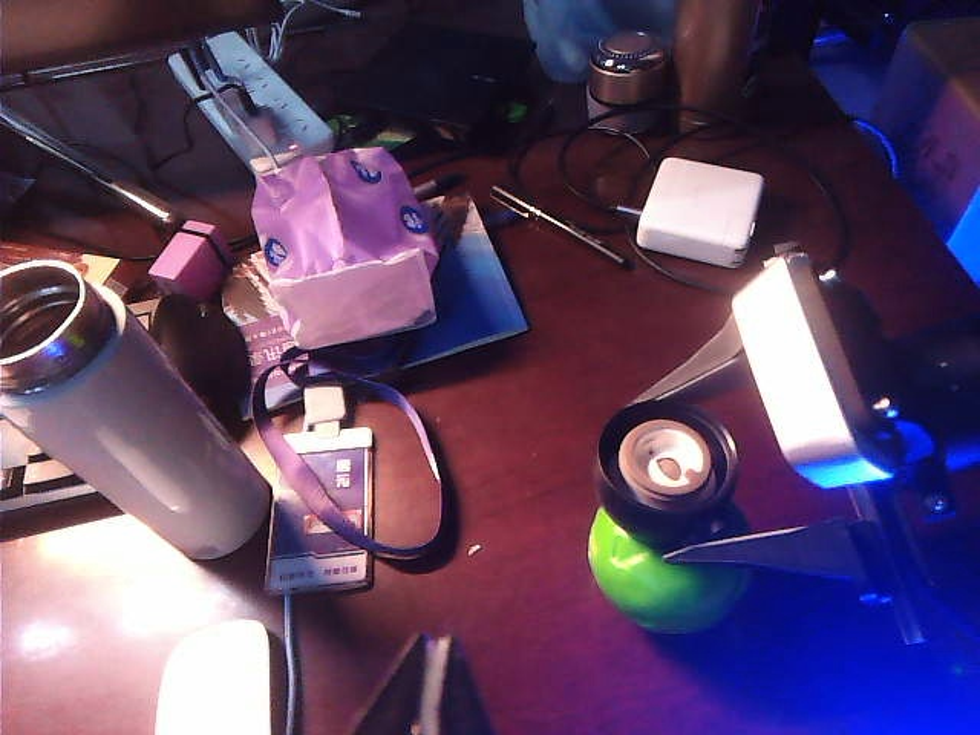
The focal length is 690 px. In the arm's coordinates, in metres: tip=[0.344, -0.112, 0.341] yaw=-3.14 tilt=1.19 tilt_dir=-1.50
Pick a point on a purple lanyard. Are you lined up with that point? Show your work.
Purple lanyard: at (322, 515)
Spot straight below the gripper: below the image
Gap right in the image ≈ -0.144 m
Gap up in the image ≈ 0.163 m
Image right, in the arm's axes = (cos(yaw), sin(yaw)) = (cos(-3.14), sin(-3.14)) = (-1.000, -0.002)
Image up, in the arm's axes = (-sin(yaw), cos(yaw)) = (0.002, -1.000)
Move = gap right * image right + gap up * image up = -0.144 * (-1.000, -0.002) + 0.163 * (0.002, -1.000) = (0.144, -0.163) m
New position = tip + move = (0.344, -0.112) + (0.144, -0.163) = (0.488, -0.275) m
Length of the move = sqrt(0.144^2 + (-0.163)^2) = 0.217 m
Lined up (within 0.02 m)? 0.217 >= 0.02, so no
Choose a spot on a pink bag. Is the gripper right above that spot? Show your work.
Pink bag: at (345, 245)
Spot straight below the gripper: below the image
Gap right in the image ≈ -0.122 m
Gap up in the image ≈ 0.301 m
Image right, in the arm's axes = (cos(yaw), sin(yaw)) = (cos(-3.14), sin(-3.14)) = (-1.000, -0.002)
Image up, in the arm's axes = (-sin(yaw), cos(yaw)) = (0.002, -1.000)
Move = gap right * image right + gap up * image up = -0.122 * (-1.000, -0.002) + 0.301 * (0.002, -1.000) = (0.123, -0.301) m
New position = tip + move = (0.344, -0.112) + (0.123, -0.301) = (0.467, -0.413) m
Length of the move = sqrt(0.123^2 + (-0.301)^2) = 0.325 m
Lined up (within 0.02 m)? 0.325 >= 0.02, so no
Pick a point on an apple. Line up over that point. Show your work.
Apple: at (660, 590)
Spot straight below the gripper: below the image
Gap right in the image ≈ 0.048 m
Gap up in the image ≈ 0.097 m
Image right, in the arm's axes = (cos(yaw), sin(yaw)) = (cos(-3.14), sin(-3.14)) = (-1.000, -0.002)
Image up, in the arm's axes = (-sin(yaw), cos(yaw)) = (0.002, -1.000)
Move = gap right * image right + gap up * image up = 0.048 * (-1.000, -0.002) + 0.097 * (0.002, -1.000) = (-0.048, -0.097) m
New position = tip + move = (0.344, -0.112) + (-0.048, -0.097) = (0.296, -0.209) m
Length of the move = sqrt((-0.048)^2 + (-0.097)^2) = 0.108 m
Lined up before moving (within 0.02 m)? 0.108 >= 0.02, so no
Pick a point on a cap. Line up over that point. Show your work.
Cap: at (666, 458)
Spot straight below the gripper: below the image
Gap right in the image ≈ 0.055 m
Gap up in the image ≈ 0.141 m
Image right, in the arm's axes = (cos(yaw), sin(yaw)) = (cos(-3.14), sin(-3.14)) = (-1.000, -0.002)
Image up, in the arm's axes = (-sin(yaw), cos(yaw)) = (0.002, -1.000)
Move = gap right * image right + gap up * image up = 0.055 * (-1.000, -0.002) + 0.141 * (0.002, -1.000) = (-0.055, -0.141) m
New position = tip + move = (0.344, -0.112) + (-0.055, -0.141) = (0.289, -0.253) m
Length of the move = sqrt((-0.055)^2 + (-0.141)^2) = 0.151 m
Lined up before moving (within 0.02 m)? 0.151 >= 0.02, so no
